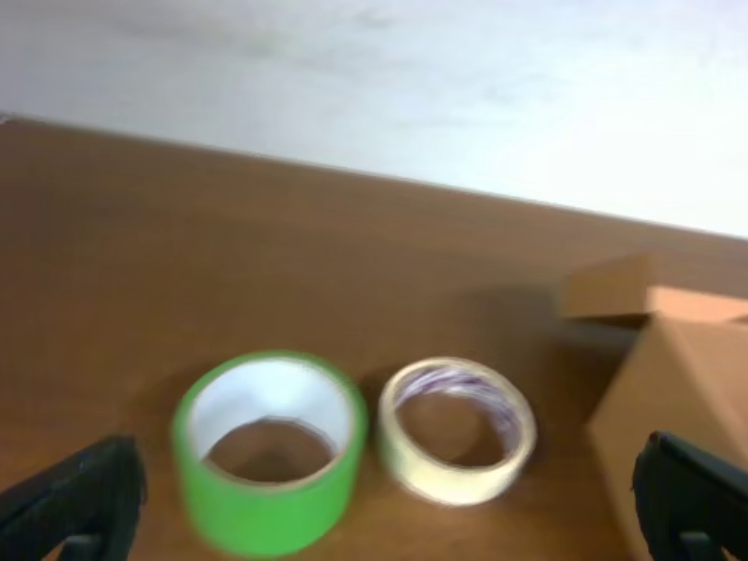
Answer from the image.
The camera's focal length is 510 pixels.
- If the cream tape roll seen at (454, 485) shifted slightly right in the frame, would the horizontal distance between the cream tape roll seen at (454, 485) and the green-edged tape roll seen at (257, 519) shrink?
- No
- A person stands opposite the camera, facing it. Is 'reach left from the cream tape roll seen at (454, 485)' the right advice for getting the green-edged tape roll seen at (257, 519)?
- No
